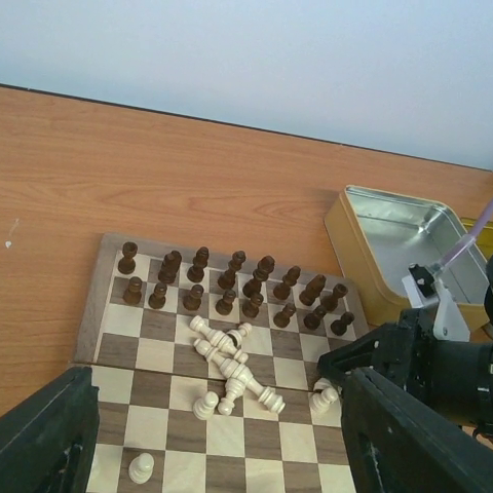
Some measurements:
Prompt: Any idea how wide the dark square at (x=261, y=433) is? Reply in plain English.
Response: My estimate is 2.9 centimetres.

